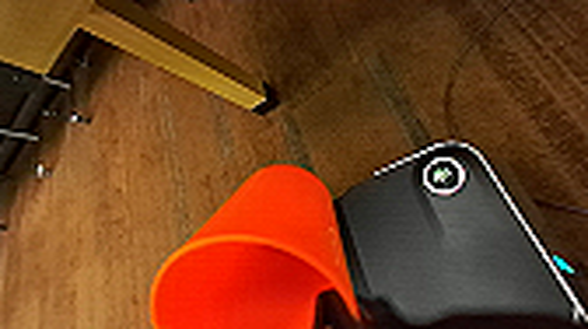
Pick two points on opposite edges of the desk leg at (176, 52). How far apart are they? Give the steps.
Real size ~ 9.3 cm
Endpoints: (168, 71), (185, 36)
Apparent size = sqrt((185 - 168)**2 + (71 - 36)**2) = 39 px
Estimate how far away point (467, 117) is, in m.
0.71
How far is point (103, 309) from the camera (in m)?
1.57
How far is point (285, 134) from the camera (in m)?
1.04
